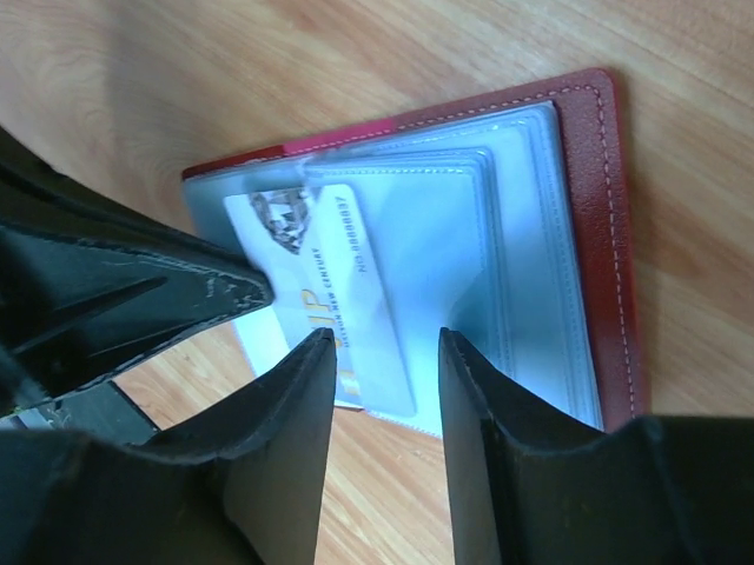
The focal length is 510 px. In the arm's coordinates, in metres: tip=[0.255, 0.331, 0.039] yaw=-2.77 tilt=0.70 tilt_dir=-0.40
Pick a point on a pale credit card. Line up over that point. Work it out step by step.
Pale credit card: at (298, 224)
Where the gripper would land: (391, 320)
Gap right in the picture ≈ -0.032 m
Gap up in the picture ≈ 0.028 m
Picture right, in the arm's axes = (cos(yaw), sin(yaw)) = (cos(-2.77), sin(-2.77)) = (-0.932, -0.363)
Picture up, in the arm's axes = (-sin(yaw), cos(yaw)) = (0.363, -0.932)
Move = gap right · picture right + gap up · picture up = -0.032 · (-0.932, -0.363) + 0.028 · (0.363, -0.932) = (0.040, -0.014) m
New position = tip + move = (0.255, 0.331) + (0.040, -0.014) = (0.295, 0.317) m
Length of the move = √(0.040² + (-0.014)²) = 0.042 m
Lined up already (within 0.02 m)? 0.042 ≥ 0.02, so no
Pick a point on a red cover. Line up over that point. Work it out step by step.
Red cover: at (580, 91)
Where the gripper would land: (391, 320)
Gap right in the picture ≈ 0.048 m
Gap up in the picture ≈ 0.069 m
Picture right, in the arm's axes = (cos(yaw), sin(yaw)) = (cos(-2.77), sin(-2.77)) = (-0.932, -0.363)
Picture up, in the arm's axes = (-sin(yaw), cos(yaw)) = (0.363, -0.932)
Move = gap right · picture right + gap up · picture up = 0.048 · (-0.932, -0.363) + 0.069 · (0.363, -0.932) = (-0.020, -0.082) m
New position = tip + move = (0.255, 0.331) + (-0.020, -0.082) = (0.235, 0.249) m
Length of the move = √((-0.020)² + (-0.082)²) = 0.084 m
Lined up already (within 0.02 m)? 0.084 ≥ 0.02, so no
